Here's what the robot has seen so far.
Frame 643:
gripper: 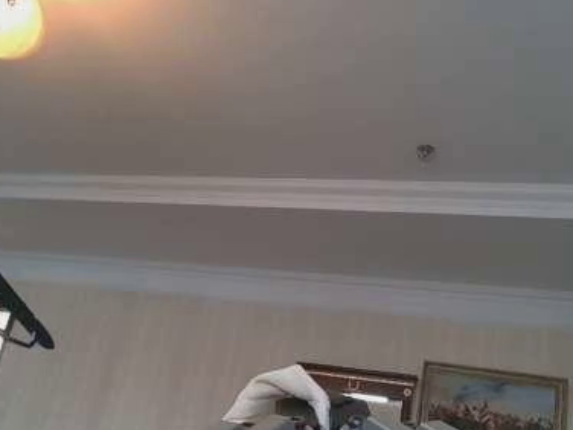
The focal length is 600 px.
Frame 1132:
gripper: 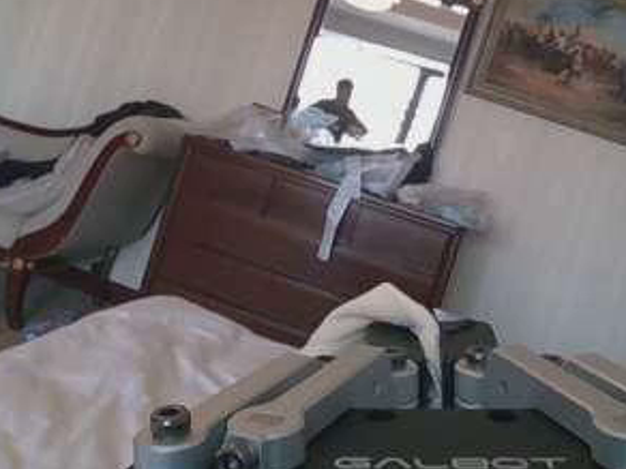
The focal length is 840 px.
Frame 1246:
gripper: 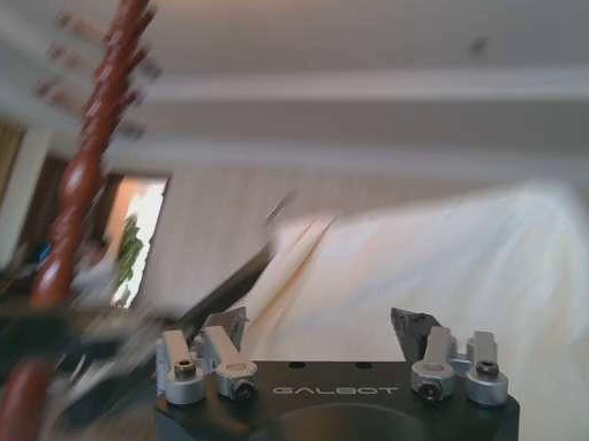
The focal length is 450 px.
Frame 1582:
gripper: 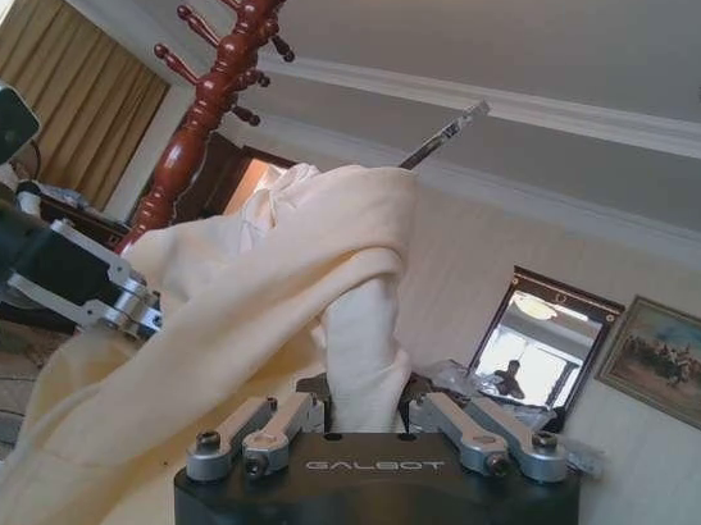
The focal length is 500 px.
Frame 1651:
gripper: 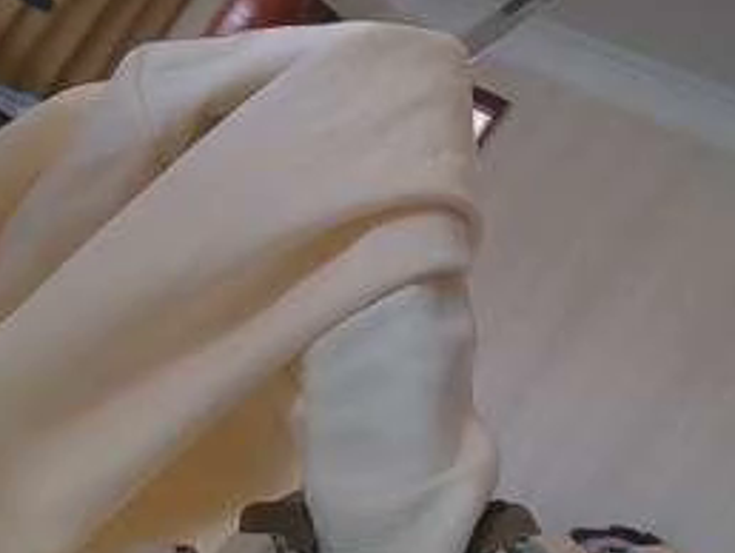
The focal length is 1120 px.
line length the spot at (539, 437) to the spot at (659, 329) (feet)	2.0
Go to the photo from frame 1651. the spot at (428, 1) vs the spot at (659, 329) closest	spot at (659, 329)
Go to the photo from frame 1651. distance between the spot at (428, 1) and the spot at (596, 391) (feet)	7.9
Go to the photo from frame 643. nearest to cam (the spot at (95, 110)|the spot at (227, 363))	spot at (95, 110)
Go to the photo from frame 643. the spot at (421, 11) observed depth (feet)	6.6
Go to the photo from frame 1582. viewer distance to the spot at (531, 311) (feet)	11.6
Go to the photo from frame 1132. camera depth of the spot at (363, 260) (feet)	10.7
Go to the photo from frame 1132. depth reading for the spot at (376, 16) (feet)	11.9
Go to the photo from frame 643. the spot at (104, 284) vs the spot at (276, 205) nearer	spot at (276, 205)
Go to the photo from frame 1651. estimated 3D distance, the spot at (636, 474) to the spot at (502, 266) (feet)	3.7
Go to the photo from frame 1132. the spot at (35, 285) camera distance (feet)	12.7
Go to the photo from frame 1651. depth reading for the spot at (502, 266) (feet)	15.6
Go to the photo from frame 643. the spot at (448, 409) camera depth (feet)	11.2
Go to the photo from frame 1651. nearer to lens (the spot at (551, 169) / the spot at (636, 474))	spot at (636, 474)
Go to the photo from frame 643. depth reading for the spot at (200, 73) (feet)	8.3
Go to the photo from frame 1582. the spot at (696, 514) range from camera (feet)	9.3
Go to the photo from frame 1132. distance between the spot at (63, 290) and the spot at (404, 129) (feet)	5.6
